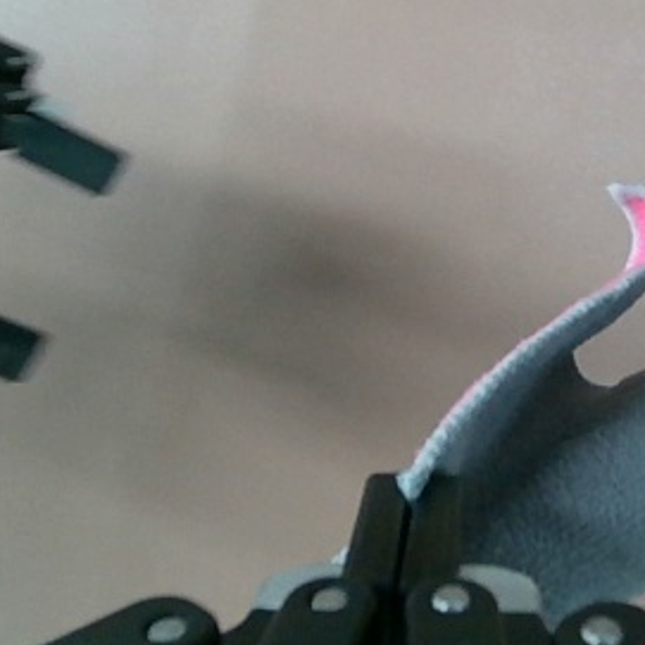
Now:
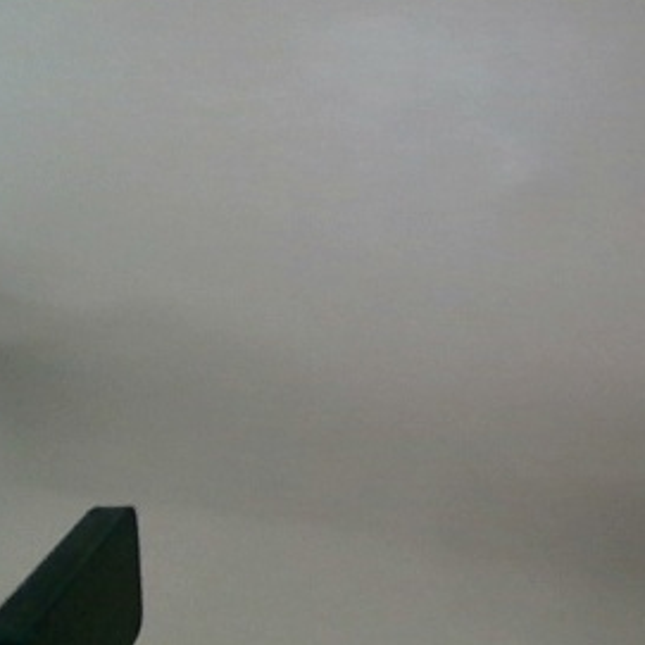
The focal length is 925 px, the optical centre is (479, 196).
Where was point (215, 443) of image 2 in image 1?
hidden
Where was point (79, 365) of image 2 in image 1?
[465, 311]
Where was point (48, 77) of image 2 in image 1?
[465, 23]
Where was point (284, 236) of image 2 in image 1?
out of view
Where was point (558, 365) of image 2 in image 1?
out of view
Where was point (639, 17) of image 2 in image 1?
out of view
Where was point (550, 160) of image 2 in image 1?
out of view
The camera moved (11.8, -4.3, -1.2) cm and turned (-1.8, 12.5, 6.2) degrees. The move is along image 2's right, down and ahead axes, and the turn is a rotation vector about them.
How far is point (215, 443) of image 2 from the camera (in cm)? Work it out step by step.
Match in image 1: hidden, so can't triangulate
Depth by eye ~ 52.9 cm
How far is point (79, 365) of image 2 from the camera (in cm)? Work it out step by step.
Match in image 1: (465, 311)
Lens distortion: small
Without the rotation = (465, 311) rotated by (1.8, -12.5, -6.2) degrees = (271, 296)
Parallax in x = 271 - 79 = 192 px
Pixels from centre = 271 - 479 = -208 px
Depth = (focal length * move right - pixels from centre * move ahead) / parallax = (925 * 11.8 - (-208) * (-1.2)) / 192 = (10915 - 249.6) / 192 = 10665.4 / 192 = 55.5 cm
